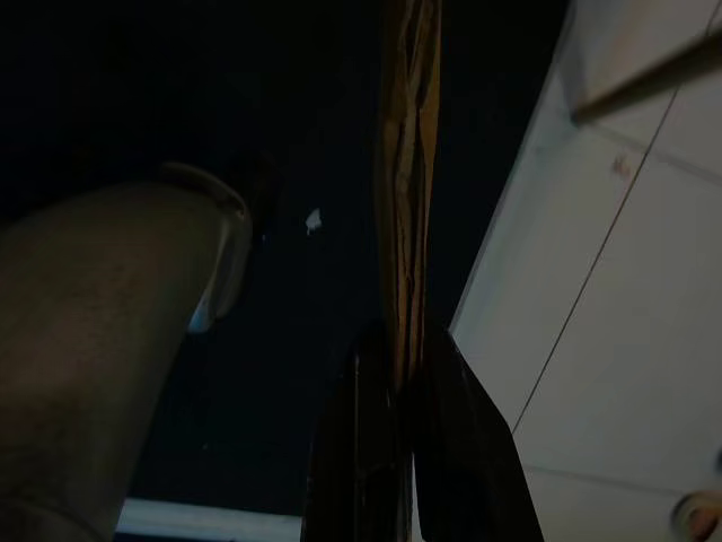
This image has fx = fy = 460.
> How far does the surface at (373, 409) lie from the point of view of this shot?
7.2 cm.
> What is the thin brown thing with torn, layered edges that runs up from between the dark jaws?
It looks like a piece of cardboard seen edge-on, with its layers showing.
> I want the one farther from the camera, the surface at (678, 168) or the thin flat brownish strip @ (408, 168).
The surface at (678, 168).
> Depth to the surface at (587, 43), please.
59.3 cm.
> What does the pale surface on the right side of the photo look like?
It looks like a white tiled floor with thin dark lines between the tiles.
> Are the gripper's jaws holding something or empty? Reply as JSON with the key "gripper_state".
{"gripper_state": "holding something"}
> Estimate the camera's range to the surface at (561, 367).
75.7 cm.
